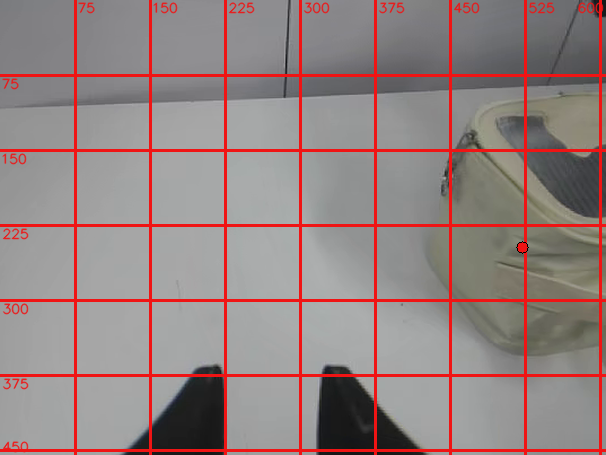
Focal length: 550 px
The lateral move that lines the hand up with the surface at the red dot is 17.4 cm to the right.
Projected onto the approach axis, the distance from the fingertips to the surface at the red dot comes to 25.4 cm.
